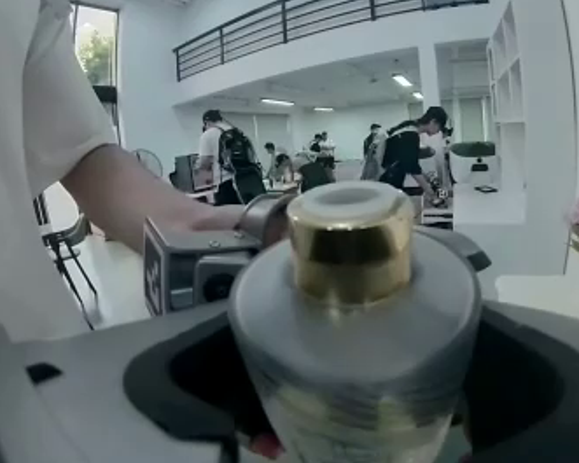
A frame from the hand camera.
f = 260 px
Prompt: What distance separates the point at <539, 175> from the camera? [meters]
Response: Depth: 0.809 meters.

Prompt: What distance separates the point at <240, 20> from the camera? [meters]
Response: Depth: 3.731 meters.

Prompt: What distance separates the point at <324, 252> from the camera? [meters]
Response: Depth: 0.060 meters.

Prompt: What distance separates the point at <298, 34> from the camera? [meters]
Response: Depth: 3.294 meters.

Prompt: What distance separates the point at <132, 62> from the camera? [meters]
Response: Depth: 4.319 meters.

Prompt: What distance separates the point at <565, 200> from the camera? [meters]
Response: Depth: 0.766 meters.

